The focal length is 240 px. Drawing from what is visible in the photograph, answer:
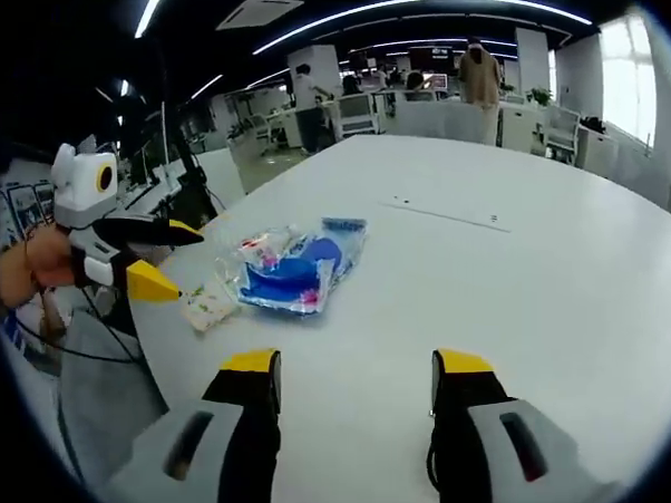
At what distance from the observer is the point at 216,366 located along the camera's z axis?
0.280 metres

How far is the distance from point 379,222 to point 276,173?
3103mm

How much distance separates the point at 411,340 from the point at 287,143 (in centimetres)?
478.3

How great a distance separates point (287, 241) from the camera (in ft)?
1.417

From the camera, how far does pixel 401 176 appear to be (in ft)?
2.006

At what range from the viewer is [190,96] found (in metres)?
3.632

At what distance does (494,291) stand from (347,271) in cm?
22.9

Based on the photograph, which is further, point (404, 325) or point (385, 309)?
point (385, 309)

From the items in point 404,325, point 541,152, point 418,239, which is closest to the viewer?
point 404,325

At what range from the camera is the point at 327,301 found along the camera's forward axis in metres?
0.339

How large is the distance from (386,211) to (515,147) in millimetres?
2833

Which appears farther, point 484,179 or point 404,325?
point 484,179

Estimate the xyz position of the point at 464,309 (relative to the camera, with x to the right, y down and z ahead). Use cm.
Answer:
(17.0, 7.8, 27.3)

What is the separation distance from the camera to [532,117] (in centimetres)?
170.9

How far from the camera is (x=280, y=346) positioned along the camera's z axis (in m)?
0.293

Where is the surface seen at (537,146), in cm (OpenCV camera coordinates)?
(251.9, -132.2, 190.6)

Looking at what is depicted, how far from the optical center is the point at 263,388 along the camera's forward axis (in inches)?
2.89

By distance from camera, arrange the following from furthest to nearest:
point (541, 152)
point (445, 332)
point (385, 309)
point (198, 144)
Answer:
point (198, 144) → point (541, 152) → point (385, 309) → point (445, 332)

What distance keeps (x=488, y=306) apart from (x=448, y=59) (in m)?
3.403

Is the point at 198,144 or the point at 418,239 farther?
the point at 198,144

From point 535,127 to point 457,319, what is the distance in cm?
313.4

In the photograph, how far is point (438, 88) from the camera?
2360mm

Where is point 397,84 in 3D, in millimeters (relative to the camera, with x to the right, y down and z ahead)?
(828, -2346, 2607)
